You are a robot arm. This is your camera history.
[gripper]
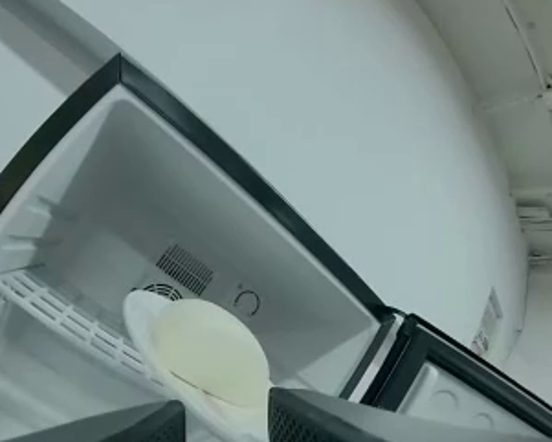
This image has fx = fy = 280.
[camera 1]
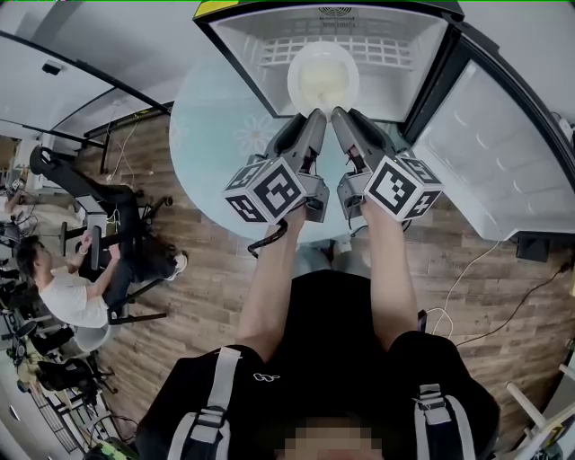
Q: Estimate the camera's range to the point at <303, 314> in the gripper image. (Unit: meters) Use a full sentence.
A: The point at <303, 314> in the gripper image lies at roughly 0.403 metres from the camera.
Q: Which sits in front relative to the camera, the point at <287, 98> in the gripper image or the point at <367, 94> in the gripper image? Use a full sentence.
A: Checking the point at <287, 98> in the gripper image against the point at <367, 94> in the gripper image, the one with less depth is the point at <287, 98> in the gripper image.
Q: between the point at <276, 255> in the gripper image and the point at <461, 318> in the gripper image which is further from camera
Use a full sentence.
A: From the camera's viewpoint, the farther of the point at <276, 255> in the gripper image and the point at <461, 318> in the gripper image is the point at <461, 318> in the gripper image.
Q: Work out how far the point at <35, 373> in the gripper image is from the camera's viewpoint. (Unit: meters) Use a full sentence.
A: Looking through the camera, the point at <35, 373> in the gripper image is about 0.282 metres away.
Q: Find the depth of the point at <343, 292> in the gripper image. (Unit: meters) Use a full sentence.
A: The distance from the camera to the point at <343, 292> in the gripper image comes out to 0.296 metres.
